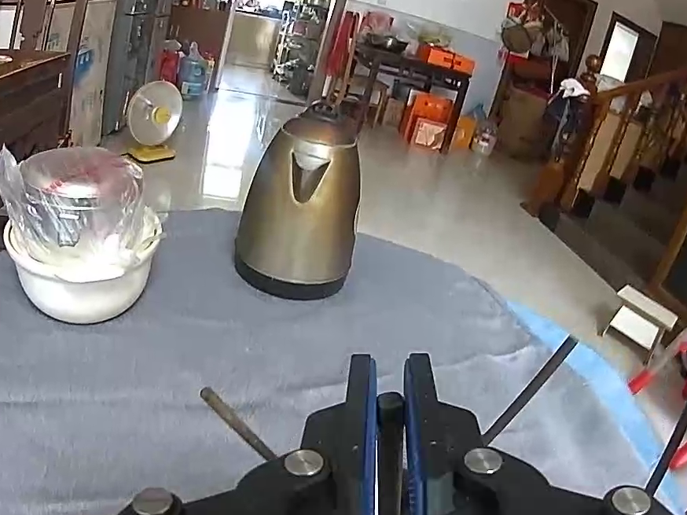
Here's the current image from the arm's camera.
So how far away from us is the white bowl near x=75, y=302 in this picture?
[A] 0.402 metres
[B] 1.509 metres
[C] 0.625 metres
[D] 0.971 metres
A
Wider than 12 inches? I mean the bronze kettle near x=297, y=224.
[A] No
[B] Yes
A
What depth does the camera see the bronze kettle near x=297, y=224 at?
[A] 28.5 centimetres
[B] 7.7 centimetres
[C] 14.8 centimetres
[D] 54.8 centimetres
D
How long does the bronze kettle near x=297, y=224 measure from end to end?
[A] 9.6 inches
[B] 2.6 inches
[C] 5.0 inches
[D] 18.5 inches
A
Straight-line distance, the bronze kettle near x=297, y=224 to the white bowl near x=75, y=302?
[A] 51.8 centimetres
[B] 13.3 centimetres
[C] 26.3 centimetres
C
